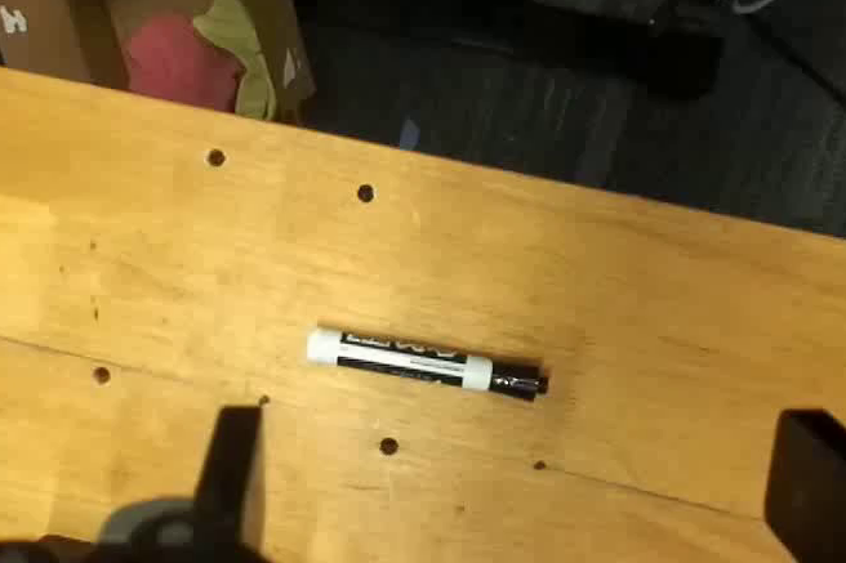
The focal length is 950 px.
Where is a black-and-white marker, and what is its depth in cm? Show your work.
Pixel: (417, 358)
Opposite edges: (307, 343), (546, 384)
Apparent size = √((546 − 307)² + (384 − 343)²) = 242 px
Actual size ≈ 12.0 cm
Distance from the camera = focal length × actual size ÷ apparent size = 950 × 12.0 ÷ 242 = 47.1 cm
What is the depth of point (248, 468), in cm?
13.4
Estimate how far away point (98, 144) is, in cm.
49.7
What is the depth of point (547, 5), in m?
1.31
